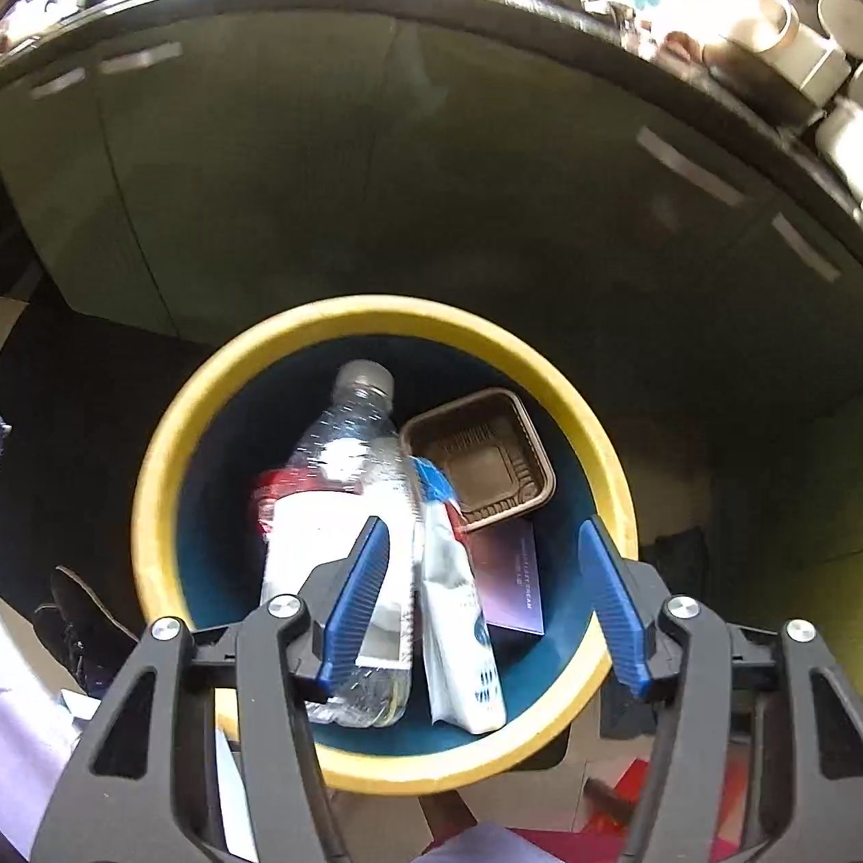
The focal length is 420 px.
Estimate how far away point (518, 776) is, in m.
0.64
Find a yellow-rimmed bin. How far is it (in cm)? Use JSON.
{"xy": [166, 454], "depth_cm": 14.0}
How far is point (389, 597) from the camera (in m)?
0.15
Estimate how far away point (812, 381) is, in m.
0.58
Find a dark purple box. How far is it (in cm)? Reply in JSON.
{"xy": [514, 577], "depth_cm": 21.8}
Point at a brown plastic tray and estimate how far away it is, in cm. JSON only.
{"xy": [480, 454], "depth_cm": 22.2}
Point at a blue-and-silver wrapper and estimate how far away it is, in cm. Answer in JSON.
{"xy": [456, 591], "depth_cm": 17.1}
